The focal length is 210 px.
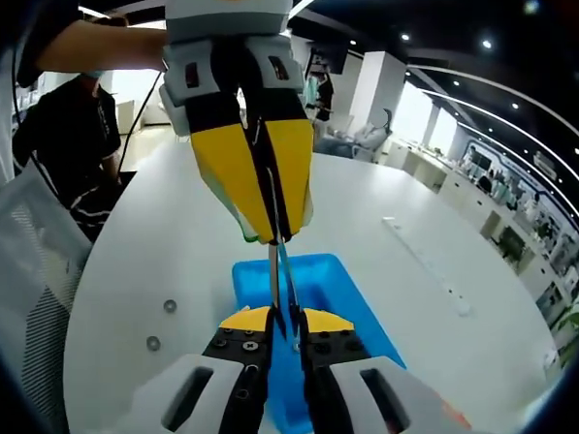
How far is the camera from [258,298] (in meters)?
0.220

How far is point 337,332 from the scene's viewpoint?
7.8 centimetres

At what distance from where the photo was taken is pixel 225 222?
0.323m

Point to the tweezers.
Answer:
[273, 270]

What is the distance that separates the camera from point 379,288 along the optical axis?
0.901 ft

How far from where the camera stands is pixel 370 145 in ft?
6.879

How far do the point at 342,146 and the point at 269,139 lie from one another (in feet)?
7.672

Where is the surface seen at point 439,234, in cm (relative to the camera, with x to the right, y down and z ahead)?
(42.8, 5.1, 47.0)

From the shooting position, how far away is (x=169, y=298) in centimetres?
18.8

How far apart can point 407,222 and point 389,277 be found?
0.253m

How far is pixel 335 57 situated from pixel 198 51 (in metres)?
1.868

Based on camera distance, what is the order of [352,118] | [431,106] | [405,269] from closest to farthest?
[405,269] < [352,118] < [431,106]

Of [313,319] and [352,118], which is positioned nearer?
[313,319]

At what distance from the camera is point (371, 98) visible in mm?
3279

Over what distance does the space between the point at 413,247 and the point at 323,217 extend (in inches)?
8.44

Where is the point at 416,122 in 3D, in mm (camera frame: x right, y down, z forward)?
(3119, -2318, 3947)

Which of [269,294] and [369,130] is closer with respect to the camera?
[269,294]

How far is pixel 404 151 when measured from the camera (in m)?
2.609
